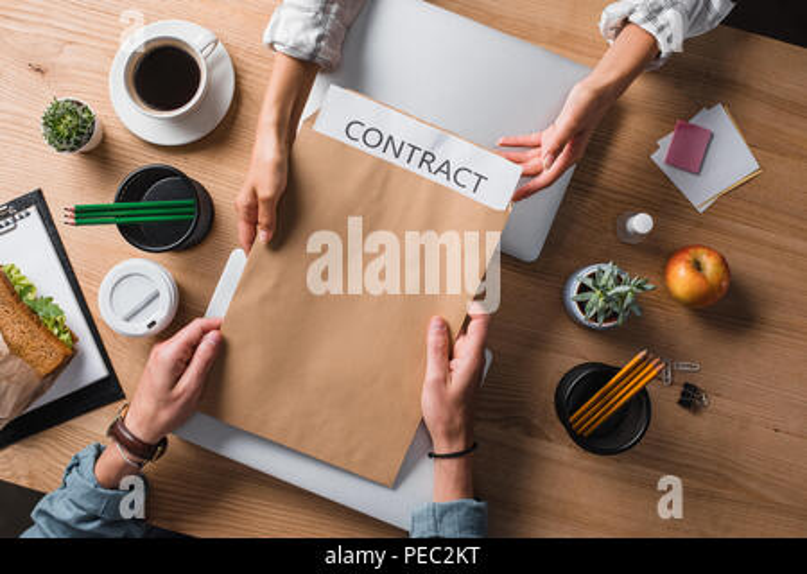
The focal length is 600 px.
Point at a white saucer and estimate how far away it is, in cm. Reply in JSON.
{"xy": [192, 119], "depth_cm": 69.2}
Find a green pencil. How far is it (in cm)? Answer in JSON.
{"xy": [124, 219], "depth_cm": 65.0}
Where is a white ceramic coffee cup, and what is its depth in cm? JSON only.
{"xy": [192, 51], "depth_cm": 66.5}
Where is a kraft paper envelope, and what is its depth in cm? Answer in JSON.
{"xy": [352, 325], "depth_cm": 63.3}
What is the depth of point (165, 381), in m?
0.64
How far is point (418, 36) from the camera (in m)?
0.67
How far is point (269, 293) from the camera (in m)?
0.63
